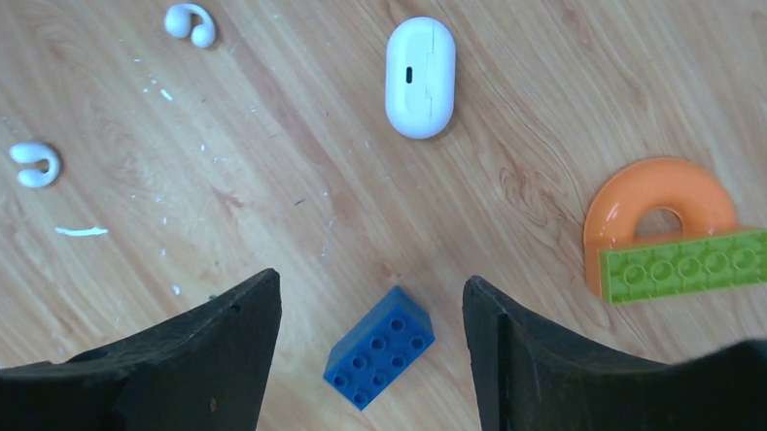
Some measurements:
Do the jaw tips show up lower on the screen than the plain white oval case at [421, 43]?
yes
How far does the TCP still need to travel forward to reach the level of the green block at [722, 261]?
roughly 5.9 centimetres
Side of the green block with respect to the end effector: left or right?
right
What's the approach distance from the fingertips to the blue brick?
roughly 2.5 centimetres
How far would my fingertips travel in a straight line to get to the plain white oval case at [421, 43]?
roughly 15.0 centimetres
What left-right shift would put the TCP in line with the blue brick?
right: 0.7 centimetres
